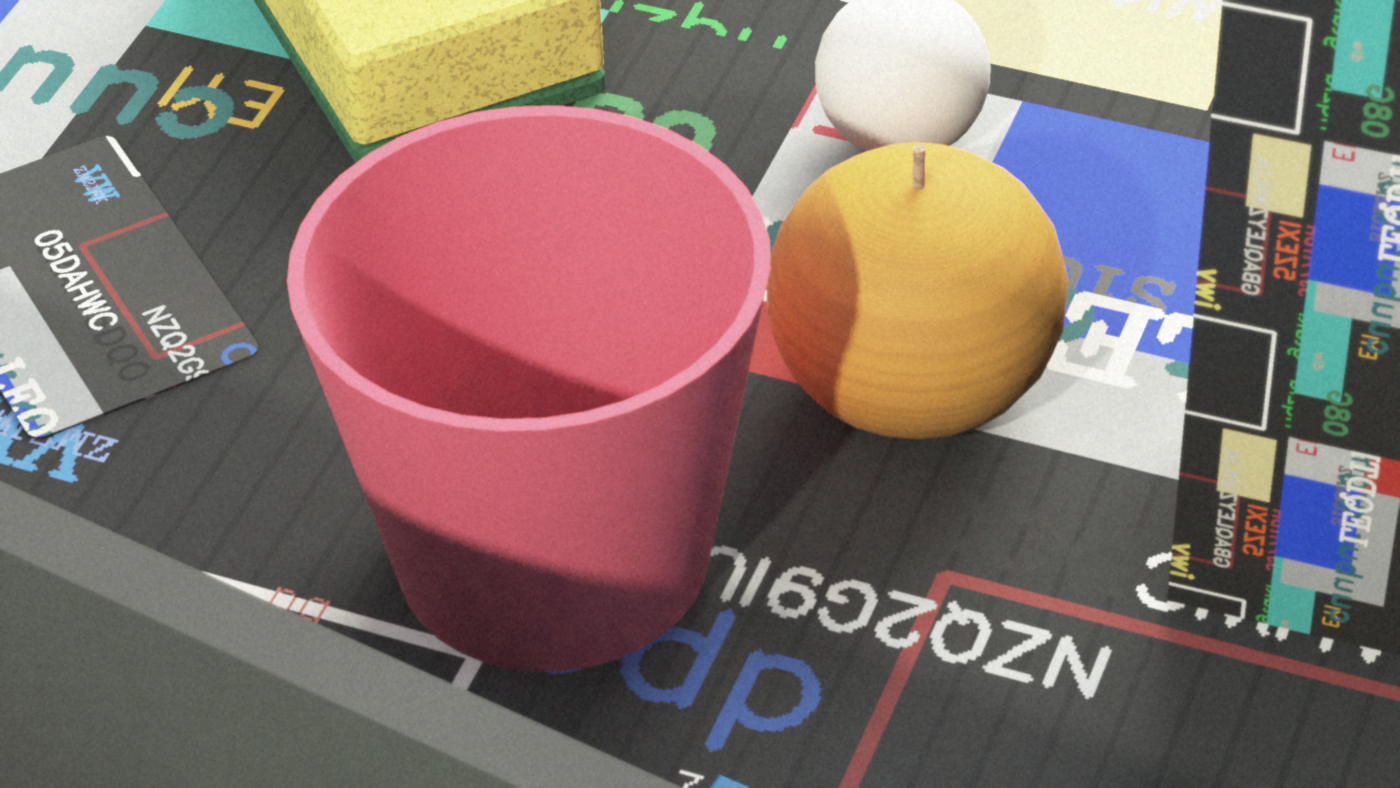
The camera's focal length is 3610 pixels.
- measured depth of the spot at pixel column 608, row 161: 28.3 inches
- measured depth of the card at column 100, row 293: 31.6 inches
- measured depth of the cup at column 530, row 324: 29.3 inches
- measured depth of the ball at column 902, row 72: 31.5 inches
- measured depth of the spot at pixel column 381, row 572: 29.1 inches
- measured depth of the spot at pixel column 1325, row 306: 26.0 inches
- 3D distance between the card at column 100, row 293 and the ball at column 902, row 72: 7.3 inches
